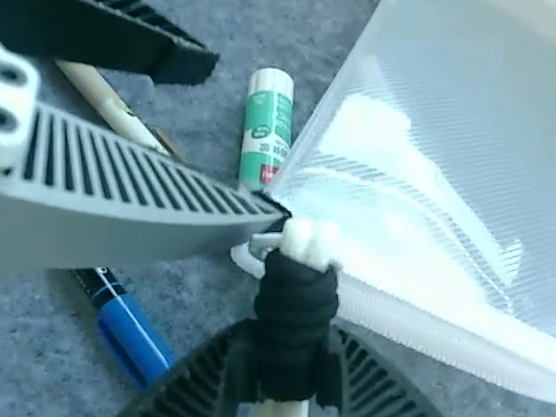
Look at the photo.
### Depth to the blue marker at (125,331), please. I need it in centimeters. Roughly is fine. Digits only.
17

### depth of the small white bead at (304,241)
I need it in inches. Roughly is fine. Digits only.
4

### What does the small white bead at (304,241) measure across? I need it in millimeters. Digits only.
12

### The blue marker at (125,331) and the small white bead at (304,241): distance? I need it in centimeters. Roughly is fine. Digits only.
9

